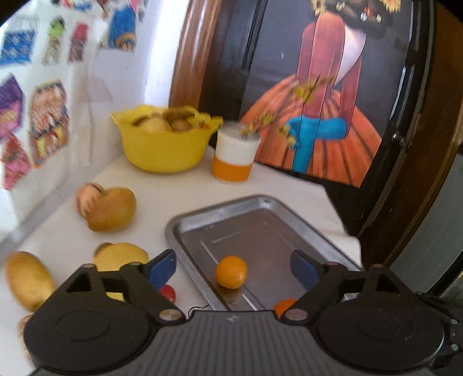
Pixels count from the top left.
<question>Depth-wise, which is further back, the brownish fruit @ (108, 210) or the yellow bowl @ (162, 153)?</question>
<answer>the yellow bowl</answer>
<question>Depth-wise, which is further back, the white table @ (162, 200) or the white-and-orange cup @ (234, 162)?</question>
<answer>the white-and-orange cup</answer>
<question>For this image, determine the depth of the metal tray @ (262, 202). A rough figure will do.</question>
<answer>0.35 m</answer>
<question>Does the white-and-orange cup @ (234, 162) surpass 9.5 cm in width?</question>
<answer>nope</answer>
